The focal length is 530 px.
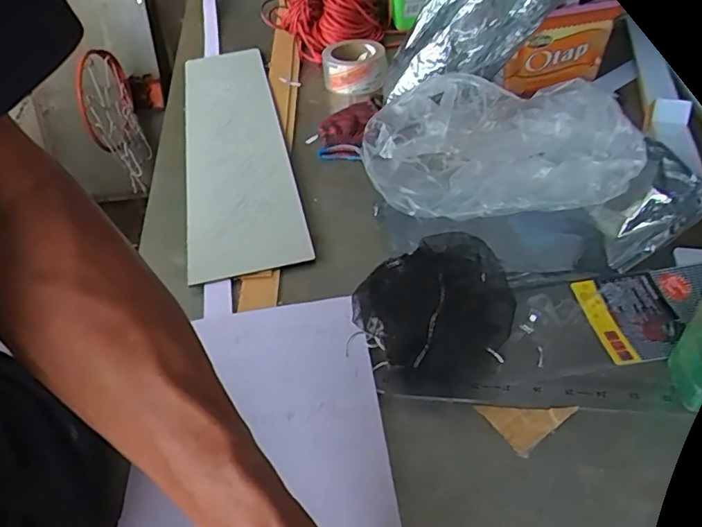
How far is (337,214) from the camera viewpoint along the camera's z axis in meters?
0.633

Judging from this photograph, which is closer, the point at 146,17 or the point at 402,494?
the point at 402,494

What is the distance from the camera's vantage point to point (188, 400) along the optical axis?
25.0 cm

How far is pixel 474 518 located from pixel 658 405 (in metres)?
0.183

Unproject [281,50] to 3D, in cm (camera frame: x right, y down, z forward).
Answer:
(-13.4, -41.0, 102.3)

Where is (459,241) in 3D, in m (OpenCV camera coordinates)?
(0.102, -0.021, 0.499)

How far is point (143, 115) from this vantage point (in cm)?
184.6

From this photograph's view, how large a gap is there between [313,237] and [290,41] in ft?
1.814

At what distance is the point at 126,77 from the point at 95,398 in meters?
1.773

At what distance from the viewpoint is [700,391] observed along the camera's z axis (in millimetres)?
402

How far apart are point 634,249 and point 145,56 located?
5.704 feet

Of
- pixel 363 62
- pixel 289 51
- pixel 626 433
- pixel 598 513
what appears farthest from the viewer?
pixel 289 51

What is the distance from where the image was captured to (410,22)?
3.243 feet

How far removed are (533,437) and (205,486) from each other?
0.271m

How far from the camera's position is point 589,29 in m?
0.769

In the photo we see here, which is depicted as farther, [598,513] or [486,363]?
[486,363]

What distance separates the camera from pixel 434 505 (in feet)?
1.240

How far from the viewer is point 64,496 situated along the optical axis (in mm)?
332

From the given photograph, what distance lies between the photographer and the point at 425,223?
57.0 centimetres

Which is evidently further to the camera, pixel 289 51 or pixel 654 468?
pixel 289 51

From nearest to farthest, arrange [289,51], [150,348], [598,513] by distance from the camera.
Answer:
1. [150,348]
2. [598,513]
3. [289,51]

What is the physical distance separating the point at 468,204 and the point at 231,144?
38.6cm

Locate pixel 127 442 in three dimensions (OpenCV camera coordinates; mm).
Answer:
(-106, 85, 252)
